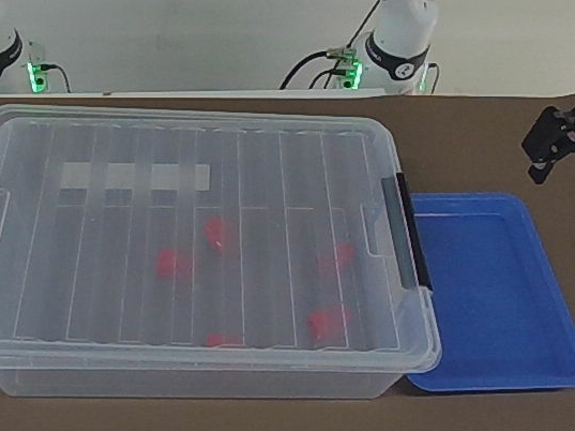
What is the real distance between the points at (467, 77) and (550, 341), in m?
1.314
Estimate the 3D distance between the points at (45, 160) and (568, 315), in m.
0.791
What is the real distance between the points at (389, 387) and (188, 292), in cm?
33.6
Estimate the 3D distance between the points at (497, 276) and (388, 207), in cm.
26.9
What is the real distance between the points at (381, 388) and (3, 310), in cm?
52.1
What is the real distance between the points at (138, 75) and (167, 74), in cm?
8.9
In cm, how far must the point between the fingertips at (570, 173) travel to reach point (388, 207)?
22.0
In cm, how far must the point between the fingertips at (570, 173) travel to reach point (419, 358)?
27.4
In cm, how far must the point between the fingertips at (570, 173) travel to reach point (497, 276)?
30.6
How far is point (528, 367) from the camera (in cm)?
94.0
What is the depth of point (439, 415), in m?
0.899
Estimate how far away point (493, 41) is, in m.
1.942
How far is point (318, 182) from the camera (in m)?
0.909
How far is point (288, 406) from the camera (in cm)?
90.2
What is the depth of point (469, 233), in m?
1.071
